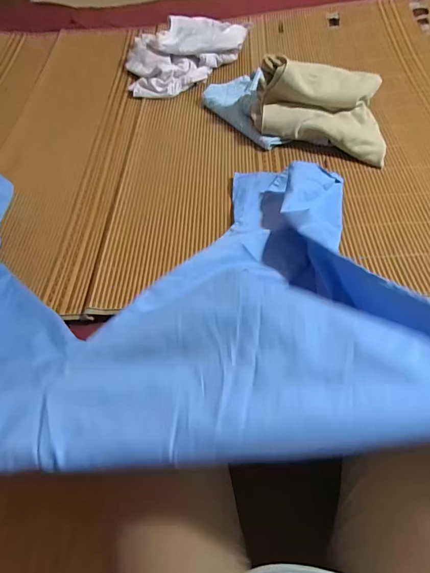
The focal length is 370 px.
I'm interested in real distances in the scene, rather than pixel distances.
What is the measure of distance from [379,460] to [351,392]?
13.2 centimetres

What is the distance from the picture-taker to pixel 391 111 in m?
0.78

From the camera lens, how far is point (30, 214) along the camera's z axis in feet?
2.12

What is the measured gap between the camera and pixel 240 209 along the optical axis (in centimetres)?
61.7

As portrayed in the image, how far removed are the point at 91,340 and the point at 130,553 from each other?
0.24 metres

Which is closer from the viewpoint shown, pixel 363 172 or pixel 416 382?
pixel 416 382

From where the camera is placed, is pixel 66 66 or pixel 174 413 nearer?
pixel 174 413

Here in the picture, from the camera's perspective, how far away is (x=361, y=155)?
669mm

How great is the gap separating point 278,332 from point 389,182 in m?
0.45

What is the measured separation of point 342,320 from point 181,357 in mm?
163

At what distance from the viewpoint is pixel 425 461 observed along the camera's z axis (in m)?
0.37

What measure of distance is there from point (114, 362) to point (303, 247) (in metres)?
0.31

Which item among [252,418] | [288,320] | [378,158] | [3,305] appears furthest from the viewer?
[378,158]

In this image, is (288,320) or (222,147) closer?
(288,320)

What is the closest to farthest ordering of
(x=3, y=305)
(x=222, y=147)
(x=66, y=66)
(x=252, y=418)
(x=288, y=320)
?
(x=252, y=418), (x=288, y=320), (x=3, y=305), (x=222, y=147), (x=66, y=66)

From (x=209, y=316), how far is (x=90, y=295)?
0.23 metres

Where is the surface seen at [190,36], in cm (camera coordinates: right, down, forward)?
(-5.9, -61.0, 90.5)

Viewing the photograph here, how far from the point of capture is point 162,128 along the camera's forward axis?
2.571 feet

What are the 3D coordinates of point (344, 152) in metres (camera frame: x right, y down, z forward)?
(0.240, -0.247, 0.686)

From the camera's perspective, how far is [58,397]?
365 millimetres

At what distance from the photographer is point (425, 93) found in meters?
0.81

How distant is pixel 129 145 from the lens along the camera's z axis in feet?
2.47

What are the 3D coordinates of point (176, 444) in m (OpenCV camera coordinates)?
(-0.034, 0.137, 0.323)
